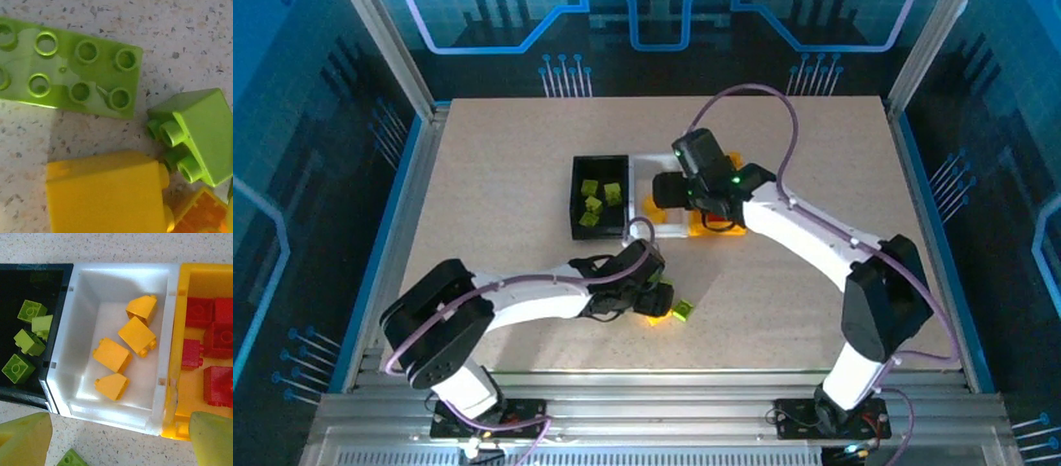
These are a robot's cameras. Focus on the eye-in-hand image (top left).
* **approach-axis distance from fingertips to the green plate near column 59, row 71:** 3 centimetres
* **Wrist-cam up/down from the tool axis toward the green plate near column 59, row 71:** Up
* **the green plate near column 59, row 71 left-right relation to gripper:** Left
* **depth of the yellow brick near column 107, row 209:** 9 centimetres
